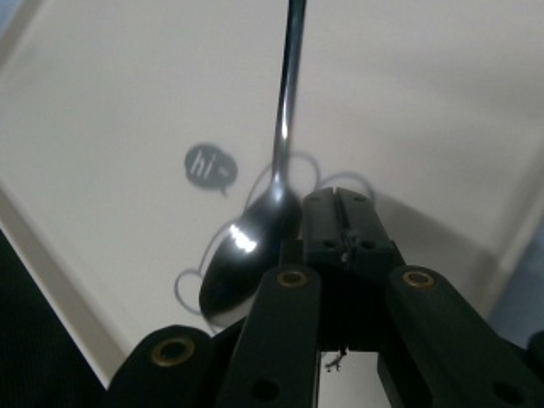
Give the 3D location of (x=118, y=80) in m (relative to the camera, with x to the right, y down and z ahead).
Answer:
(-0.088, -0.071, 0.217)

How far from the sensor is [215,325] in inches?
4.69

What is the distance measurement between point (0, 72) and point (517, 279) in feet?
1.222

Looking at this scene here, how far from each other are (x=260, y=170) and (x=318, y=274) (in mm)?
75

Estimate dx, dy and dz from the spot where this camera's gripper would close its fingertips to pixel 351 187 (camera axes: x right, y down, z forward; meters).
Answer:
(0.009, -0.012, 0.007)

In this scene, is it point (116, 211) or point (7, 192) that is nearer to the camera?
point (116, 211)

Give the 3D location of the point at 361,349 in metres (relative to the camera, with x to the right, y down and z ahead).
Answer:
(0.020, 0.032, 0.079)

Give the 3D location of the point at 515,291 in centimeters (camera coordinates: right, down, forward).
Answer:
(6.2, 2.2, 8.9)

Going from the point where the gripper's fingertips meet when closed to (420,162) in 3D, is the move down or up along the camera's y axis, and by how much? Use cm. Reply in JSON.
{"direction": "up", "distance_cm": 1.9}

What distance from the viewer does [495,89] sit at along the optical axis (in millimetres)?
104

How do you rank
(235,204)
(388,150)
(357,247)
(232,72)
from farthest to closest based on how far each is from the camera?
(232,72)
(235,204)
(388,150)
(357,247)

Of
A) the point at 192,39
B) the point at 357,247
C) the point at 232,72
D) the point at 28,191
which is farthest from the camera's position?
the point at 28,191

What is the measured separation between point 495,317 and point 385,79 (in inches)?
3.22

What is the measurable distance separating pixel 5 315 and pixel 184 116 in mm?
208

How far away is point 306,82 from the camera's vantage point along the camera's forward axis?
0.468ft

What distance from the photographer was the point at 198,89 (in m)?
0.177

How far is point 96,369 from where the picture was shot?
5.49 inches

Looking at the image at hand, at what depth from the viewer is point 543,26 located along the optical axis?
4.00 inches

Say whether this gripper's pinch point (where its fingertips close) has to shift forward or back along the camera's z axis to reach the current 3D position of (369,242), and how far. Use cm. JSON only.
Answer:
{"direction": "back", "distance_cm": 3.4}

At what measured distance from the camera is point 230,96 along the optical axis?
16.4cm

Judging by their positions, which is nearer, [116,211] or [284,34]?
[284,34]

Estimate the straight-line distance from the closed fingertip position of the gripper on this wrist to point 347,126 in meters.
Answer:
0.038

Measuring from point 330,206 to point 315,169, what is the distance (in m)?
0.034

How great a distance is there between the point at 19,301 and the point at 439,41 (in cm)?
31.0

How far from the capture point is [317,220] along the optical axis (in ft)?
0.295

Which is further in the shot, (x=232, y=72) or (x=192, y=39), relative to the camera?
(x=192, y=39)

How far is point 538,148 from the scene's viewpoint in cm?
9.3
